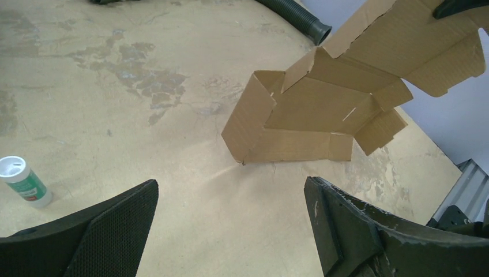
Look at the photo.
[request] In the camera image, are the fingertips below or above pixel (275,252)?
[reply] Above
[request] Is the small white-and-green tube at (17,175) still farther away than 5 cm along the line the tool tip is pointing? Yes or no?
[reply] No
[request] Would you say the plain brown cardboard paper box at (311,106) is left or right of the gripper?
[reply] Right
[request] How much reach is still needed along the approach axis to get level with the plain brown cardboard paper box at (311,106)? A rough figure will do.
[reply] Approx. 7 in
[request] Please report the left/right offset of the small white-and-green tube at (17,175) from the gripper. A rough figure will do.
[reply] Left by 7 in
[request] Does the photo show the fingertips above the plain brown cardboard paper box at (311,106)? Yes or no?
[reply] No
